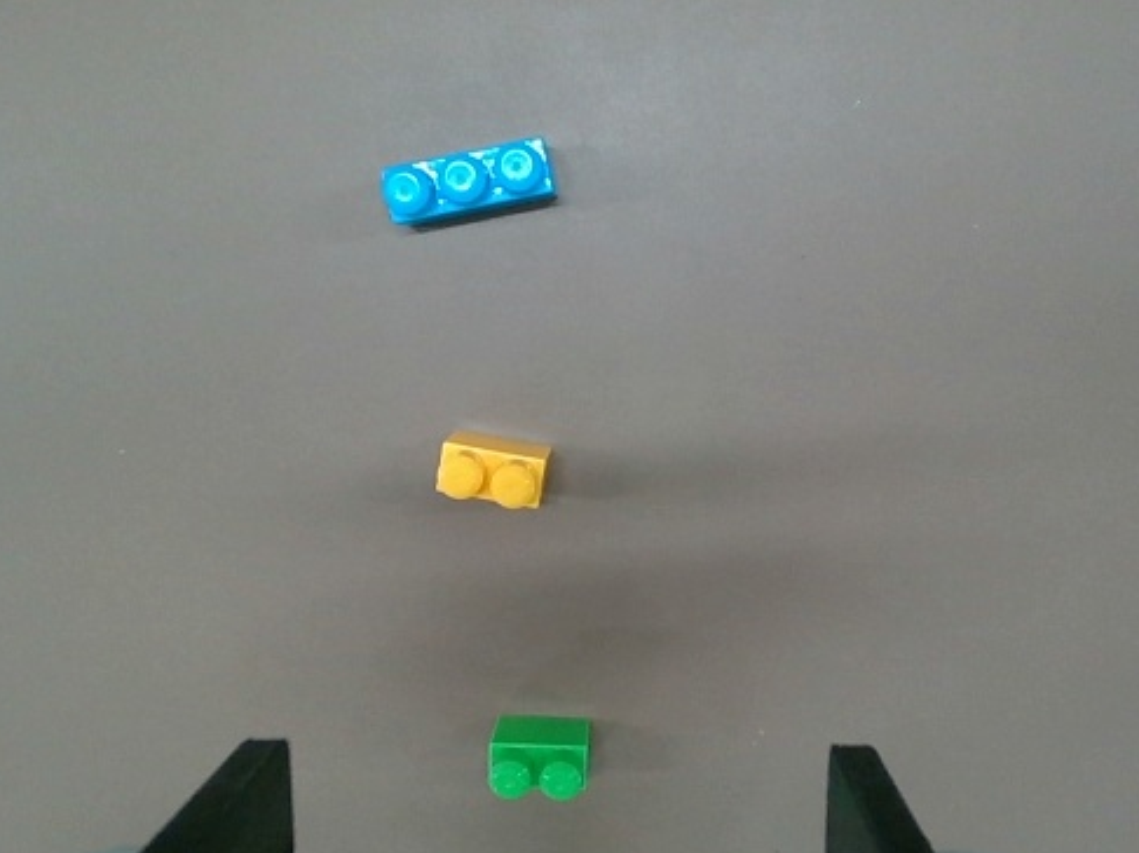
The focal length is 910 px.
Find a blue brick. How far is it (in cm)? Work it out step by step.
Pixel: (502, 176)
Edge pixels: (384, 201), (551, 167)
Size in pixels = √((551 - 384)² + (201 - 167)²) = 170 px
Physical size ≈ 9.6 cm
Depth = focal length · physical size / size in pixels = 910 · 9.6 / 170 = 51.4 cm
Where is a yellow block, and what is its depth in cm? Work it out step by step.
Pixel: (481, 467)
Edge pixels: (442, 461), (541, 479)
Size in pixels = √((541 - 442)² + (479 - 461)²) = 101 px
Physical size ≈ 6.0 cm
Depth = focal length · physical size / size in pixels = 910 · 6.0 / 101 = 54.1 cm
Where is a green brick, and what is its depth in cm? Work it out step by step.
Pixel: (537, 751)
Edge pixels: (488, 755), (589, 760)
Size in pixels = √((589 - 488)² + (760 - 755)²) = 101 px
Physical size ≈ 6.4 cm
Depth = focal length · physical size / size in pixels = 910 · 6.4 / 101 = 57.7 cm
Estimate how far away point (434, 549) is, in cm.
59.4
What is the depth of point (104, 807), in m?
0.63
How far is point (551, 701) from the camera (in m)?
0.61
